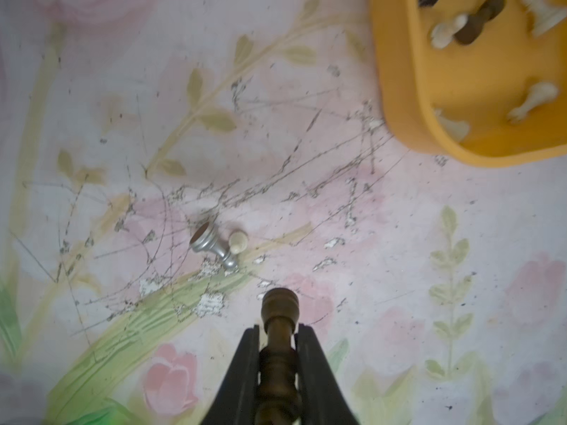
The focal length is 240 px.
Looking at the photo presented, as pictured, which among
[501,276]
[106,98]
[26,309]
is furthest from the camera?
[501,276]

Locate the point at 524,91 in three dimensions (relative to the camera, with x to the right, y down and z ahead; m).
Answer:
(0.193, -0.091, 0.194)

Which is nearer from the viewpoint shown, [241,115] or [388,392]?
[241,115]

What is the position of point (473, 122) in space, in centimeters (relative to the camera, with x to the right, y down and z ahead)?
(15.4, -6.9, 19.5)

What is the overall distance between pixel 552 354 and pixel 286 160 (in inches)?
12.36

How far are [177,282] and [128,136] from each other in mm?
116

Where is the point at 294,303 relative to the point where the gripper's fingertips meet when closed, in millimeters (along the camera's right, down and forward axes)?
(7, -10, 11)

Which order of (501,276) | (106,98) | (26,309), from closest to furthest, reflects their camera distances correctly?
(106,98) < (26,309) < (501,276)

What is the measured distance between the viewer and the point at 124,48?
0.169 meters

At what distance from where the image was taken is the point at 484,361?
23.7 cm

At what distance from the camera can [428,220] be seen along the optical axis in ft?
0.688

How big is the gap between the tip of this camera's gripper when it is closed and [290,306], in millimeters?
14

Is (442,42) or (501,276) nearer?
(442,42)

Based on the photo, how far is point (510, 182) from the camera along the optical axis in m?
0.210

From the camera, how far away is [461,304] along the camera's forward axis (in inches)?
8.88

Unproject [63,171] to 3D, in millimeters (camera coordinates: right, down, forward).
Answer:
(-171, -30, 180)

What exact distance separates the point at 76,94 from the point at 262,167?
0.147 metres

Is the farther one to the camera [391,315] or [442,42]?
[391,315]

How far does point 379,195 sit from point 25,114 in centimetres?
28.1

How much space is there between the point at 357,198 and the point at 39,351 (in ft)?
0.976

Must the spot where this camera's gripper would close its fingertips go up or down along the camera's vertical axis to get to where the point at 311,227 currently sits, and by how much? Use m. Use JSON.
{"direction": "up", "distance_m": 0.036}

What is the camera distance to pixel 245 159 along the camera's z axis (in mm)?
189

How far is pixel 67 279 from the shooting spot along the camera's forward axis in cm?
19.4

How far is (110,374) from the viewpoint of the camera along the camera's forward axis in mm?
210

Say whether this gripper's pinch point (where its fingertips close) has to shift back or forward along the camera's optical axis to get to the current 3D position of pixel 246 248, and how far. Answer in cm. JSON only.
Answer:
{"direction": "forward", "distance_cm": 10.4}

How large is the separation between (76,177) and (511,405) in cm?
44.6

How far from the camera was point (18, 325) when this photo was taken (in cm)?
19.7
